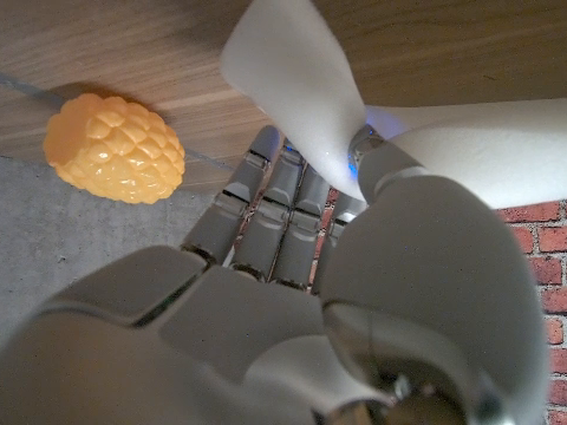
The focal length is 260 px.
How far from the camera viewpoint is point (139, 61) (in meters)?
0.200

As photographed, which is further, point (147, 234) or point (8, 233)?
point (147, 234)

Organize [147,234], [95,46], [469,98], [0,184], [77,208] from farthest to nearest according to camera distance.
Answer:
[147,234] > [77,208] > [0,184] > [469,98] > [95,46]

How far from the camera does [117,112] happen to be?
0.730 ft

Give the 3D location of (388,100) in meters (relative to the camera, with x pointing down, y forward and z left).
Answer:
(-0.103, 0.257, -0.106)

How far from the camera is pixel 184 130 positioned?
32.6 centimetres

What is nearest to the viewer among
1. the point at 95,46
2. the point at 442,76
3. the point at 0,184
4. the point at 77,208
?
the point at 95,46

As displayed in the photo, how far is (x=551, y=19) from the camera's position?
0.161 metres

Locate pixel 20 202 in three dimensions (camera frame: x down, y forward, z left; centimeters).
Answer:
(-1.2, 41.2, 36.3)

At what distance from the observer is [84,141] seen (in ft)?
0.688

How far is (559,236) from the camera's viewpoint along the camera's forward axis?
0.552 m

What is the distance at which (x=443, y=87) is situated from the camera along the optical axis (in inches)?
9.34

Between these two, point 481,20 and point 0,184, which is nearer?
point 481,20

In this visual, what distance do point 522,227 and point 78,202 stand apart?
928mm

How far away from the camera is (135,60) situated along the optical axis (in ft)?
0.652

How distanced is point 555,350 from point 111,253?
39.27 inches

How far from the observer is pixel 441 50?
18.8 cm

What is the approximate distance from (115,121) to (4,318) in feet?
1.161

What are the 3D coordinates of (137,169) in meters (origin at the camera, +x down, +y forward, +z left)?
(-0.032, 0.232, 0.118)

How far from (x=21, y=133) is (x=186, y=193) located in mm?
429

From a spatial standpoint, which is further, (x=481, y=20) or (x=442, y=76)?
(x=442, y=76)

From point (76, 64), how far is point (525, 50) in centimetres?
32.8

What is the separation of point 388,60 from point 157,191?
225 millimetres
